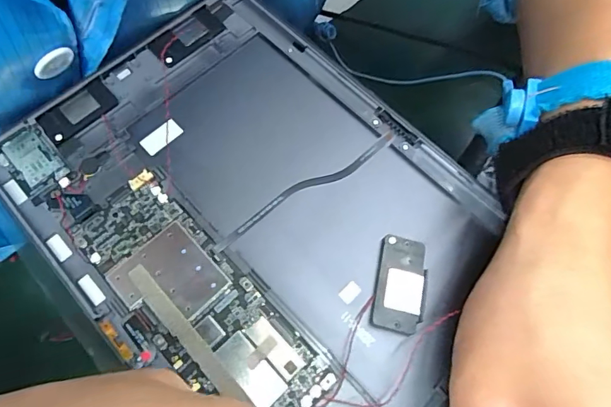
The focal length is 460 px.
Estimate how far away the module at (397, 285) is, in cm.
19.6
